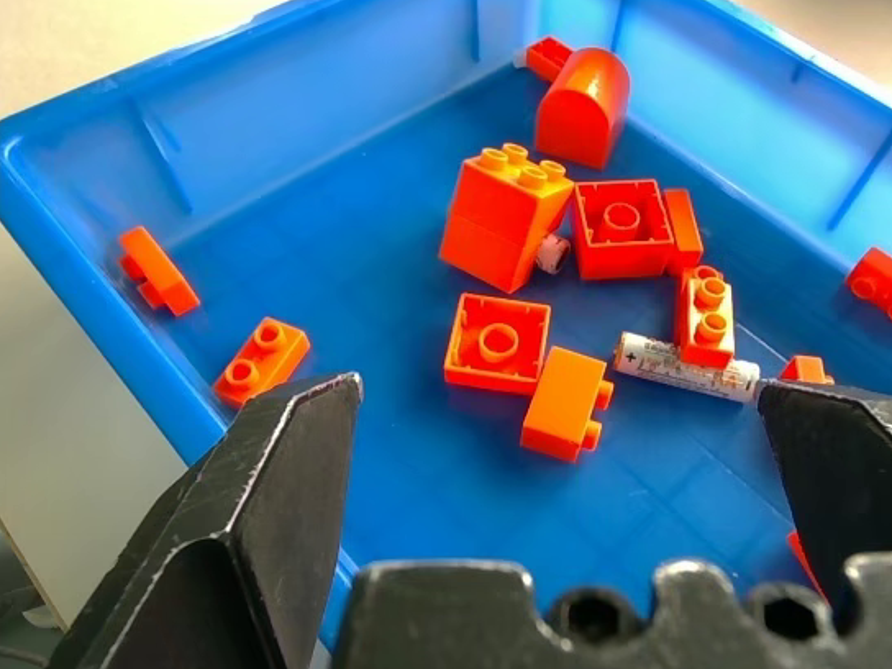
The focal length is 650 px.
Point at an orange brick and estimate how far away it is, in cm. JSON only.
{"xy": [561, 427], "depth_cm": 19.2}
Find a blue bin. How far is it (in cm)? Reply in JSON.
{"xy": [287, 151], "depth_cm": 24.1}
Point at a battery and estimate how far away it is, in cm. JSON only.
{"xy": [645, 358], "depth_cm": 21.2}
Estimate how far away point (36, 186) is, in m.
0.176
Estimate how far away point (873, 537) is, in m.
0.072
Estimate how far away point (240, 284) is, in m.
0.229
